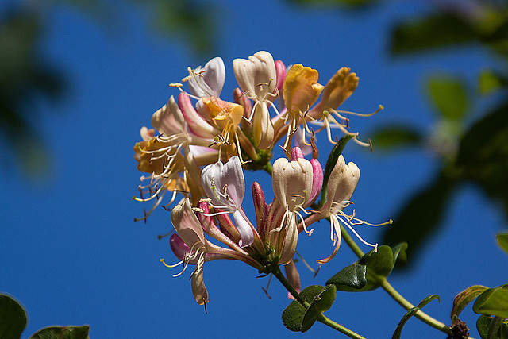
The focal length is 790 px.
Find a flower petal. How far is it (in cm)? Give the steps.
Pixel: (342, 182)
Edges: (333, 208), (350, 162)
Span in the image = √((350 - 333)² + (208 - 162)²) = 49 px
True span ≈ 1.4 cm
Depth = focal length × true span / span in the image = 790 × 1.4 / 49 = 22.6 cm
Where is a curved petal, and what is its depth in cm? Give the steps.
Pixel: (225, 183)
Edges: (220, 161), (231, 212)
Span in the image = √((231 - 220)² + (212 - 161)²) = 52 px
True span ≈ 1.5 cm
Depth = focal length × true span / span in the image = 790 × 1.5 / 52 = 22.8 cm
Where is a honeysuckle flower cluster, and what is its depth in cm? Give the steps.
Pixel: (239, 146)
Edges: (177, 275), (308, 67)
Span in the image = √((308 - 177)² + (275 - 67)²) = 246 px
True span ≈ 7.5 cm
Depth = focal length × true span / span in the image = 790 × 7.5 / 246 = 24.1 cm
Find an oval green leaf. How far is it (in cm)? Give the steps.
Pixel: (298, 309)
Edges: (286, 328), (316, 285)
Span in the image = √((316 - 286)² + (328 - 285)²) = 52 px
True span ≈ 1.5 cm
Depth = focal length × true span / span in the image = 790 × 1.5 / 52 = 22.8 cm
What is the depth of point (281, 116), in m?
0.256
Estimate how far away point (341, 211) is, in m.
0.231
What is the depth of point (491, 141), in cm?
30.4
